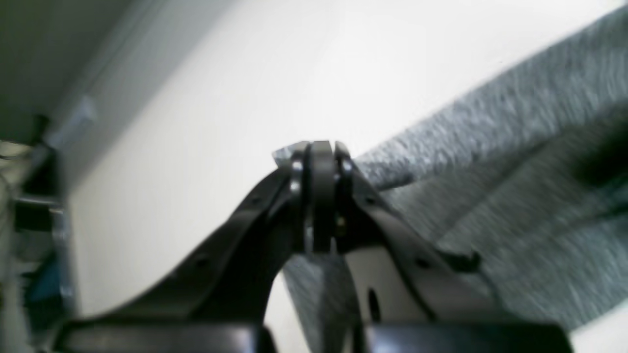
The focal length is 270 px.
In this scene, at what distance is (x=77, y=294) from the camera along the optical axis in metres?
0.47

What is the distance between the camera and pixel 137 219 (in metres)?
0.42

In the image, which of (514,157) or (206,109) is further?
(206,109)

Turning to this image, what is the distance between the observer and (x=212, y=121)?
0.37 m

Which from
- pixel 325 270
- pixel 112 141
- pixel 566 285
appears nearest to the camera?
pixel 566 285

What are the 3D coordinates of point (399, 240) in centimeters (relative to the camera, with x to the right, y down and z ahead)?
(2.1, 1.6, 7.0)

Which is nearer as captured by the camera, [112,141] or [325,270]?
[325,270]

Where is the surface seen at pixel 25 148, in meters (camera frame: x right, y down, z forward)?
(-0.700, -0.073, 0.622)

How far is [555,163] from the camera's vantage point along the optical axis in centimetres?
18.2

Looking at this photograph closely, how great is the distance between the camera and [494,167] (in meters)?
0.20

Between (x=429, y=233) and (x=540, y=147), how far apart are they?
0.10 metres

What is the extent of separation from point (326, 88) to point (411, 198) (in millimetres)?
150

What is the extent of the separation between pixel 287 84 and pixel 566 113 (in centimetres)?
25.5

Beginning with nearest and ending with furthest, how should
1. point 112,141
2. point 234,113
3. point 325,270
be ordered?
point 325,270
point 234,113
point 112,141

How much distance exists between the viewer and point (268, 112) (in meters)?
0.32

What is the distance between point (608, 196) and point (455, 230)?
0.10m

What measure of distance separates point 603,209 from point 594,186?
1.5 cm

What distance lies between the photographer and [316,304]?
25.3cm

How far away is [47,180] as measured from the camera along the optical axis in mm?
559

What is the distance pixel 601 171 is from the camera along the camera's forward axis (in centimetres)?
17.2

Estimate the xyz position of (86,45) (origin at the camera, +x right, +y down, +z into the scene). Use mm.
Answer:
(-466, -268, 526)

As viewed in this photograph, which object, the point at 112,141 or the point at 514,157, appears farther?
the point at 112,141

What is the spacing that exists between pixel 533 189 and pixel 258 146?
0.874 feet
